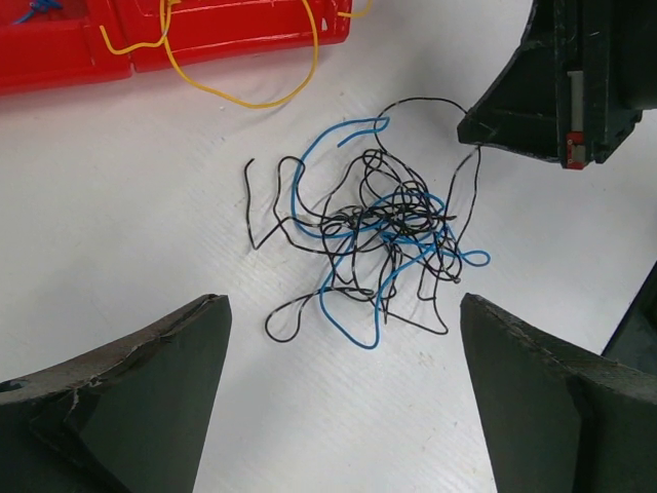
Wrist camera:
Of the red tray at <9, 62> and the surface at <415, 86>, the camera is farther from the surface at <415, 86>.
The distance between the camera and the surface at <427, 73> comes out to 31 cm.
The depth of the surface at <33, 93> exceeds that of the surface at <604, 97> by 5 cm.
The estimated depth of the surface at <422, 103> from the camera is 30 cm.
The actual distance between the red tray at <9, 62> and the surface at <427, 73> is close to 24 cm.
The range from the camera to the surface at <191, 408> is 12 cm.
